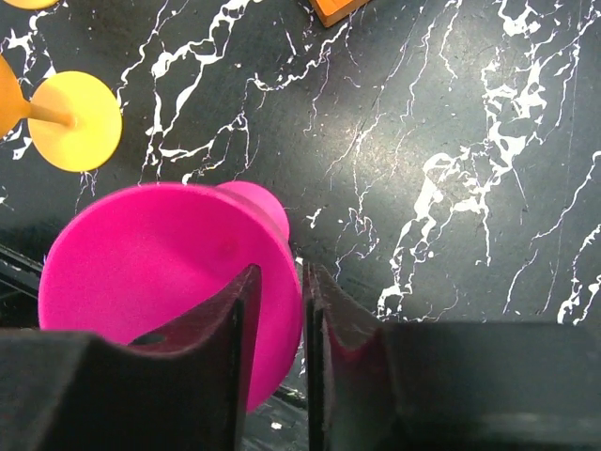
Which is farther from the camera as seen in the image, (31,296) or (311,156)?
(31,296)

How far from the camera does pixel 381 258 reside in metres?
0.28

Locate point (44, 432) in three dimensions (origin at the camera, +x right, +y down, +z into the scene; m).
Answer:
(-0.020, 0.016, 0.028)

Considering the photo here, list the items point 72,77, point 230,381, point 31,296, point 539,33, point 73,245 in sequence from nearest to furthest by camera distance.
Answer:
point 230,381, point 73,245, point 539,33, point 72,77, point 31,296

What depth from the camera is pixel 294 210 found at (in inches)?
10.92

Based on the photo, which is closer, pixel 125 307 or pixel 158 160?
pixel 125 307

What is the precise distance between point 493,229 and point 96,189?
0.993 ft

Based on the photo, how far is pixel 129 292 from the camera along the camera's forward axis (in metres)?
0.14

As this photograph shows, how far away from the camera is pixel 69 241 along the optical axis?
117 mm

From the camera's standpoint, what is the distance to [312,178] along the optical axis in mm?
274

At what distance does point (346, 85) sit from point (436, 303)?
17.4 cm

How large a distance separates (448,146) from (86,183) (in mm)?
275

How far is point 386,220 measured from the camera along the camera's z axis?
10.79 inches

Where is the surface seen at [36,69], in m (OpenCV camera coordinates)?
(-0.202, -0.121, 0.278)

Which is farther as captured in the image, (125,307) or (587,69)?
(587,69)

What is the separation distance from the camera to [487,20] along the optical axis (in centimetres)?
25.5

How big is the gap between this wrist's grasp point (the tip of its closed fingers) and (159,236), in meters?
0.05

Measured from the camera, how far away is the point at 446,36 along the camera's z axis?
25.8 cm

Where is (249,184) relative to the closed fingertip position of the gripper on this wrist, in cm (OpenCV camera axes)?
(-3.1, -5.0, 12.6)

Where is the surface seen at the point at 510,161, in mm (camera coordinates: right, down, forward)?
(151, -49, 264)

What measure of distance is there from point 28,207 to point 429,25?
333mm

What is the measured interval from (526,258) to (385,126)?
5.63 inches

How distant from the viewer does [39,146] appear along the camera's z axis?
28.1 cm

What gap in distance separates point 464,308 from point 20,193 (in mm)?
357

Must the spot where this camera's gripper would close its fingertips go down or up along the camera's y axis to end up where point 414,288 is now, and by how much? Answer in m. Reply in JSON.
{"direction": "down", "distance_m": 0.028}

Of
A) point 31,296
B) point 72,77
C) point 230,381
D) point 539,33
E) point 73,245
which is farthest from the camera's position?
point 31,296

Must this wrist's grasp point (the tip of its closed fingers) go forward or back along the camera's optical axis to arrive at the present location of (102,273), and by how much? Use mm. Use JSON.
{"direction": "back", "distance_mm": 19}
